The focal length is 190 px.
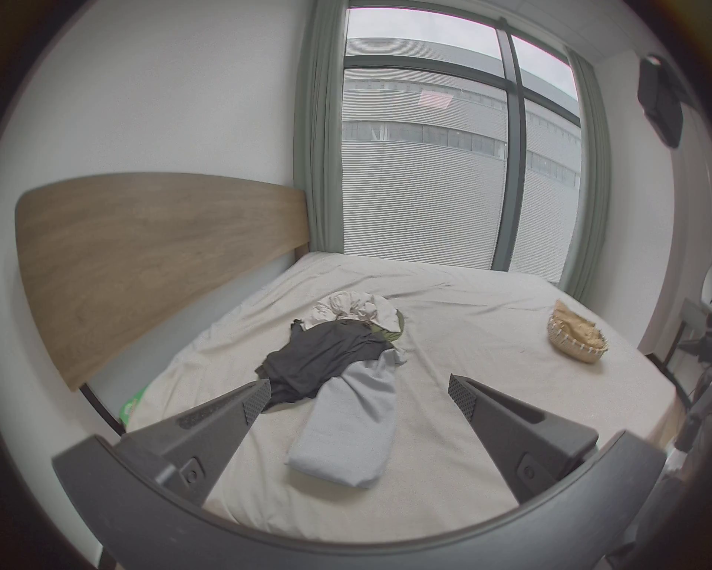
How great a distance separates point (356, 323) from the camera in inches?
21.84

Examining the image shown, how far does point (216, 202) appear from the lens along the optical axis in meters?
0.550

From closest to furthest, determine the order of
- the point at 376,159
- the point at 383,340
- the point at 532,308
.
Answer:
the point at 383,340
the point at 532,308
the point at 376,159

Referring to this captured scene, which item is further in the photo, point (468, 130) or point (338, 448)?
point (468, 130)

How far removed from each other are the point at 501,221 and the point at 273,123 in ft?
5.949

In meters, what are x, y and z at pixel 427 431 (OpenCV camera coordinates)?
(0.136, 0.278, 0.297)

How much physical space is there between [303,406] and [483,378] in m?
0.436

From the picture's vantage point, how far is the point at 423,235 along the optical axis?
1.435 meters

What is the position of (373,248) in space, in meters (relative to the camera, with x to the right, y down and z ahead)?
(0.144, -0.289, 1.506)

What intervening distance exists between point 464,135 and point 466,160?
0.698ft

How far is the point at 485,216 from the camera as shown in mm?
1331

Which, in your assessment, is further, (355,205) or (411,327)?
(355,205)

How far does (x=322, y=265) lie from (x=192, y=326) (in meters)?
0.768

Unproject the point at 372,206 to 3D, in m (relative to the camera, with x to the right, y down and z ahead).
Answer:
(0.132, -0.608, 1.416)

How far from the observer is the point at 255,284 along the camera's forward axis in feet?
2.868

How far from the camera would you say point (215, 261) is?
1.889 feet

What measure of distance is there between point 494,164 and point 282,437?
197.1cm

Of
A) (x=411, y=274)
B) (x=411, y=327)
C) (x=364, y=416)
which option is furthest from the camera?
(x=411, y=274)

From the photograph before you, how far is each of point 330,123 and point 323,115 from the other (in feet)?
0.281

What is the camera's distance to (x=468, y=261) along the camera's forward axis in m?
1.457

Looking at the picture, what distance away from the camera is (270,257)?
0.927m

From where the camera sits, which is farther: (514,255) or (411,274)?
(514,255)

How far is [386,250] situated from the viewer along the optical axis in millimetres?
1499
